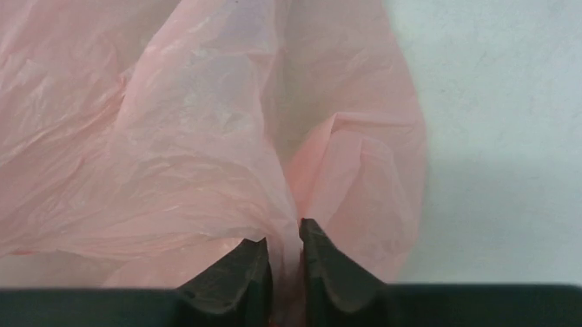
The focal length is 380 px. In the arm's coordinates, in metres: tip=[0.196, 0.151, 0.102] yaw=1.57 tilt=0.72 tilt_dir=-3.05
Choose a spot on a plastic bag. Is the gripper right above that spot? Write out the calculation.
Plastic bag: at (274, 139)
Spot straight below the gripper: (299, 188)
Offset right in the picture ≈ -0.017 m
Offset up in the picture ≈ 0.028 m
Picture right, in the arm's axes = (cos(yaw), sin(yaw)) = (cos(1.57), sin(1.57)) = (0.001, 1.000)
Picture up, in the arm's axes = (-sin(yaw), cos(yaw)) = (-1.000, 0.001)
Move = offset right × picture right + offset up × picture up = -0.017 × (0.001, 1.000) + 0.028 × (-1.000, 0.001) = (-0.028, -0.017) m
Target = tip + move = (0.196, 0.151) + (-0.028, -0.017) = (0.168, 0.134) m
Length of the move = √((-0.028)² + (-0.017)²) = 0.033 m
Lined up (within 0.02 m)? 0.033 ≥ 0.02, so no
